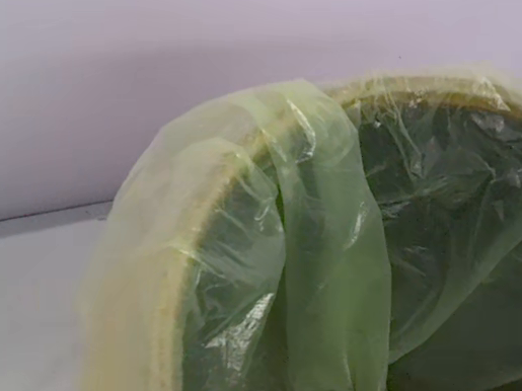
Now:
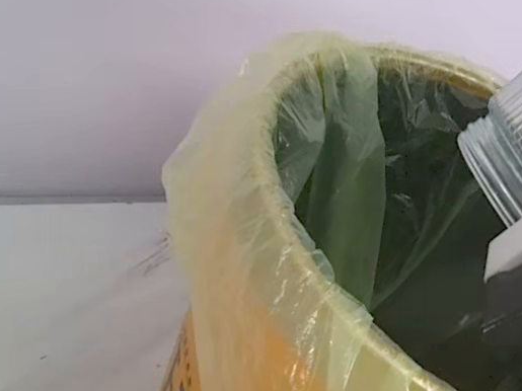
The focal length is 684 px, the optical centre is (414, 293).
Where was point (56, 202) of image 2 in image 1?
[16, 227]
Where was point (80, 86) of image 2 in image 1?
[13, 96]
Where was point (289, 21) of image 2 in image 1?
out of view
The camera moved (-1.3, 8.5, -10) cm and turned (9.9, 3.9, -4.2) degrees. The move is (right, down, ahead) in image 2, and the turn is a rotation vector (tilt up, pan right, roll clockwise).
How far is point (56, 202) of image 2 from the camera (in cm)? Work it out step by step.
Match in image 1: (16, 227)
Lens distortion: small
Corrected for the turn = (16, 227) rotated by (-9.9, -3.9, 4.2) degrees = (-45, 313)
Shift in y = 313 - 202 = 111 px
Pixels from centre = 313 - 293 = 20 px
Depth = (focal length × move down - pixels from centre × move ahead) / shift = (684 × 8.5 - 20 × (-10)) / 111 = (5814 - (-200)) / 111 = 6014 / 111 = 54.2 cm
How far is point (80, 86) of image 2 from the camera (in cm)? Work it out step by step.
Match in image 1: (13, 96)
Lens distortion: small, but non-square pixels can throw off triangulation
Depth ≈ 50.3 cm
